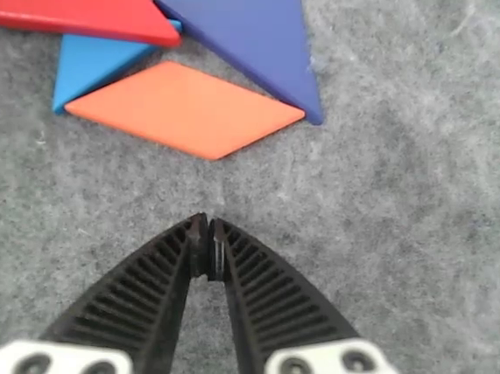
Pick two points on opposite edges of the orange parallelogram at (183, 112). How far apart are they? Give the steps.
Real size ≈ 2.7 cm
Opposite edges: (172, 147), (198, 70)
Size in the image = sqrt((198 - 172)^2 + (147 - 70)^2) = 81 px
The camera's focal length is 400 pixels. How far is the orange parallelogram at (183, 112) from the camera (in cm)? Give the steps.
Distance = focal length * real size / size in the image = 400 * 2.7 / 81 = 13.3 cm
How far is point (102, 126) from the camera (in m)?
0.132
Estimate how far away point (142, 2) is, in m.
0.123
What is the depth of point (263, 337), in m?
0.082
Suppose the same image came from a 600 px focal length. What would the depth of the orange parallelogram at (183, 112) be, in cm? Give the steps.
Distance = focal length * real size / size in the image = 600 * 2.7 / 81 = 20.0 cm
